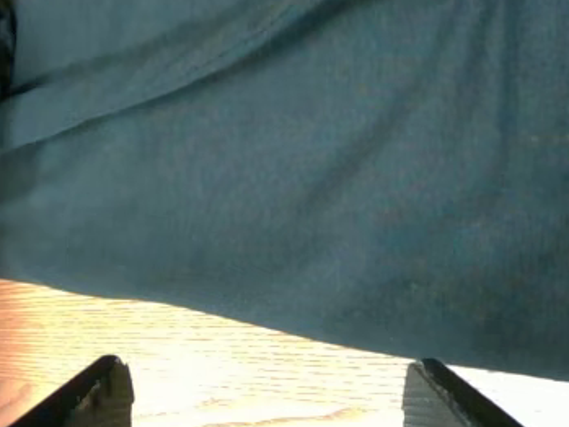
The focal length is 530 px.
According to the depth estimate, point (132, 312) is 269 millimeters from the camera.
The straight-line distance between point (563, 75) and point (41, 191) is 258 millimeters.
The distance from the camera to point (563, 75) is 139 millimeters.
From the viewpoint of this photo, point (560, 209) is 147 millimeters away.
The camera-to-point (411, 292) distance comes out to 179 millimeters.
